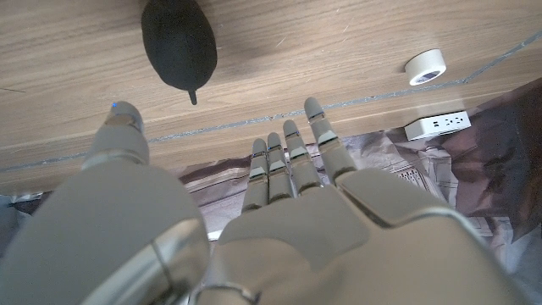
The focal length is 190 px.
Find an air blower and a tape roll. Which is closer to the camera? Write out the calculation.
Air blower: at (179, 47), depth ~ 12.9 cm
Tape roll: at (425, 67), depth ~ 25.2 cm
Comparison: 12.9 < 25.2
Closer: air blower
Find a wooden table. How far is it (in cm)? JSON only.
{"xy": [339, 51], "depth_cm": 22.4}
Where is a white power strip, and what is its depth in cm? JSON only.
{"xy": [435, 124], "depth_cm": 55.0}
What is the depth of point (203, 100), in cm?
27.6
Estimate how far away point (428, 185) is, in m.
0.548
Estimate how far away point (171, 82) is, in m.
0.156
